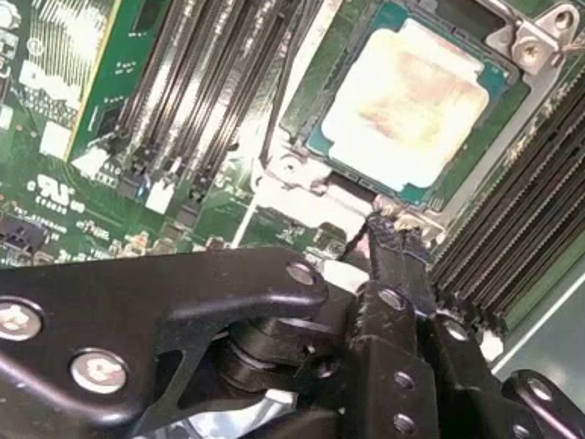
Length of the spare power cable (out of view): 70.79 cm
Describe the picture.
A black robotic gripper reaches toward a processor in its socket on a green circuit board with rows of dark memory slots on either side.
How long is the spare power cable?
The spare power cable is 70.79 cm long.
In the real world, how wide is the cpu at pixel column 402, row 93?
Somewhere near 4.3 centimetres.
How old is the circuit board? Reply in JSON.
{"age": null, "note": "can't tell from the photo"}
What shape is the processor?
The processor is roughly square.
